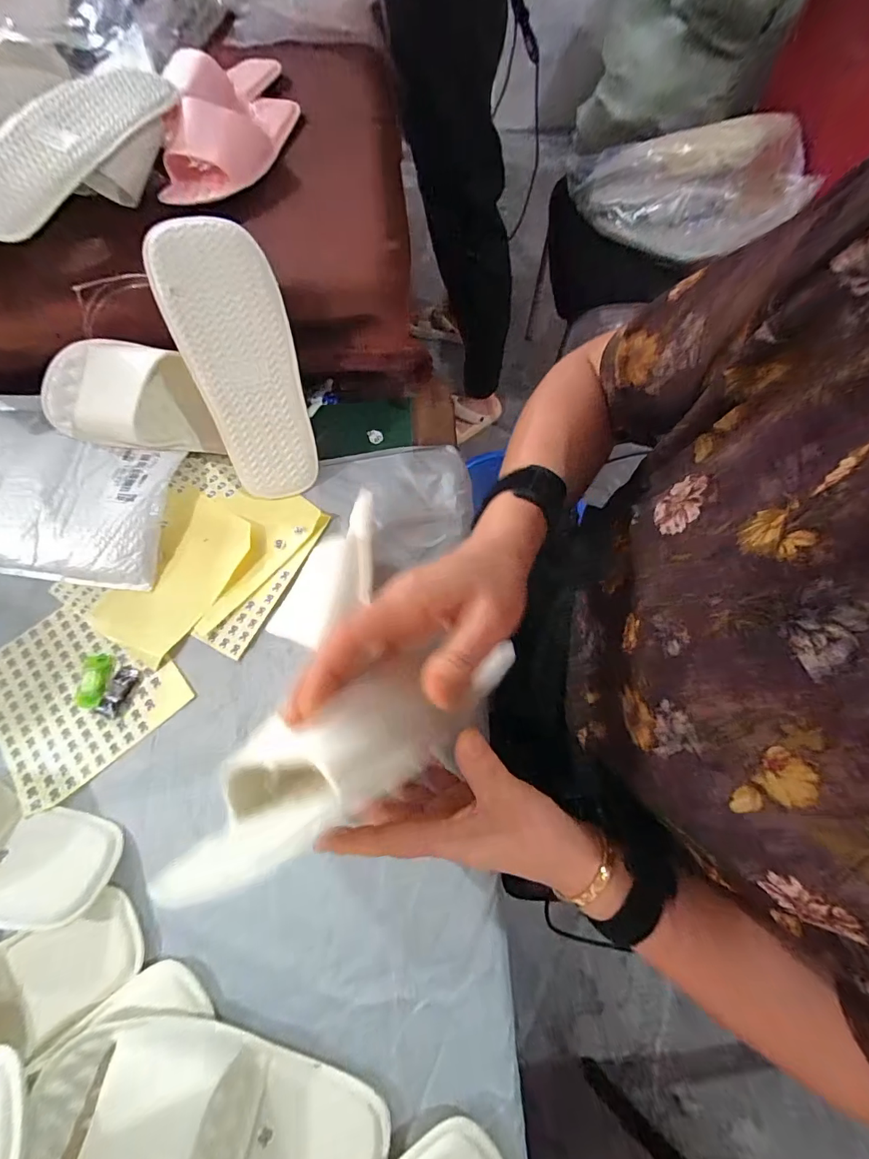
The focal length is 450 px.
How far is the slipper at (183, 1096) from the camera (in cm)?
29.2
